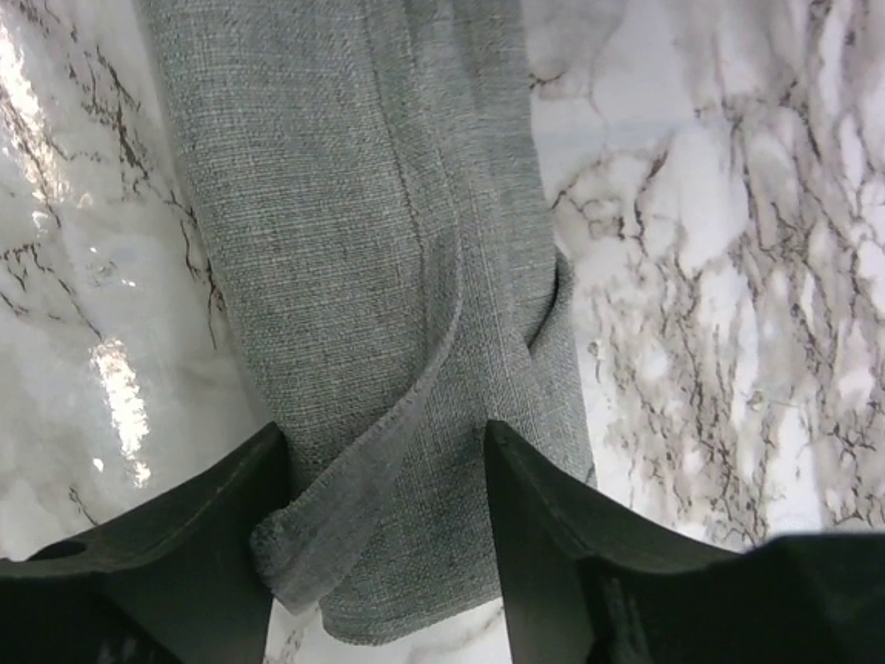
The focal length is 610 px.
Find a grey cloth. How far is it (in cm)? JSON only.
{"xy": [351, 125], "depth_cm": 14.1}
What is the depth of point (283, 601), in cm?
14.0
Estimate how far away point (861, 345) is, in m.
0.22
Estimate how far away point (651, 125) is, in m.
0.18
